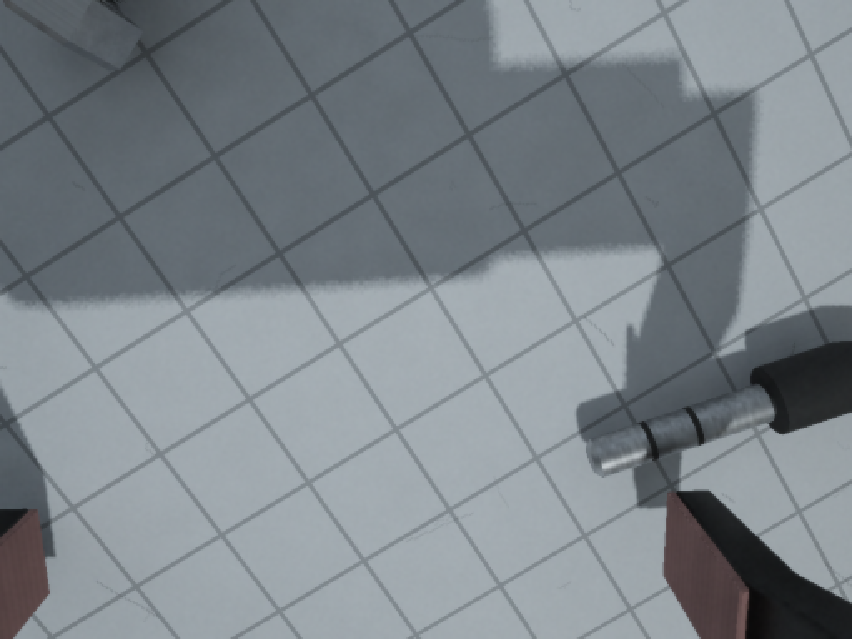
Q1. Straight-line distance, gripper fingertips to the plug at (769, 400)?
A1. 68 mm.

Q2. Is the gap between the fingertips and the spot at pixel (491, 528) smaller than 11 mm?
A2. No.

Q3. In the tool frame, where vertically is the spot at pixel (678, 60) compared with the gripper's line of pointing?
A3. 73 mm up.

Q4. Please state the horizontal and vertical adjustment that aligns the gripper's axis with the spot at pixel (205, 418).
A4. 24 mm left / 18 mm up.

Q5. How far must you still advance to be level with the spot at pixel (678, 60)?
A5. 11 mm.

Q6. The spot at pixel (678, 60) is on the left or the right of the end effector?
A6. Right.

